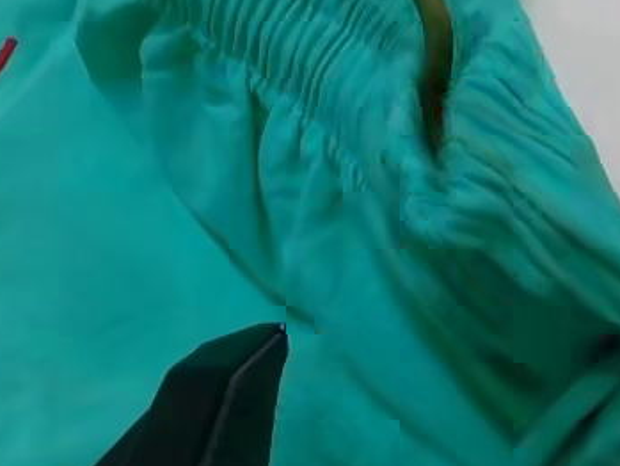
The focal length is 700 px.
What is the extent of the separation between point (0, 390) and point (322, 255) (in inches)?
3.42

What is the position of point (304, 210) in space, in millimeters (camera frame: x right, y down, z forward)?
(-1, -4, 141)

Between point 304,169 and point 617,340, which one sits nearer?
point 617,340

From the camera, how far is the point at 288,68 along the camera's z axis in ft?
0.460

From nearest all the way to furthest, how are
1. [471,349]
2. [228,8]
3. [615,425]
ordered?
[615,425] → [471,349] → [228,8]

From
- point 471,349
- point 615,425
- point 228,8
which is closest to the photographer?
point 615,425

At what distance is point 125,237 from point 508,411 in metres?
0.105

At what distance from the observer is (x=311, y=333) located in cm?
14.5

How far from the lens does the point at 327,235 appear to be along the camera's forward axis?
0.452ft

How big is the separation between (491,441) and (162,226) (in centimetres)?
9.4

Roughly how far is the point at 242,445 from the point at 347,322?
57mm

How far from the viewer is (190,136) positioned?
0.162 metres

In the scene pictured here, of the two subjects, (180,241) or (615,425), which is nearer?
(615,425)

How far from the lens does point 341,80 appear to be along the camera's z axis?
0.132m

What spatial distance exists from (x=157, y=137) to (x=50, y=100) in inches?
1.77

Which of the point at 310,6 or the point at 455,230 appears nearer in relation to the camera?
the point at 455,230

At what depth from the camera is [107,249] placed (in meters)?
0.176

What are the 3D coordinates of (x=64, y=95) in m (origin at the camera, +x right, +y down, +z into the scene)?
(-0.064, -0.036, 0.195)

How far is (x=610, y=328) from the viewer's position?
2.77 inches

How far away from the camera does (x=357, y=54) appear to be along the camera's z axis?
0.131 m

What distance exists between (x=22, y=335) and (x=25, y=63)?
0.260 ft

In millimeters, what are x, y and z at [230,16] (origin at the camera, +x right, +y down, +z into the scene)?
(-16, -43, 146)

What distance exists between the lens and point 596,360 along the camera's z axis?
0.074 meters
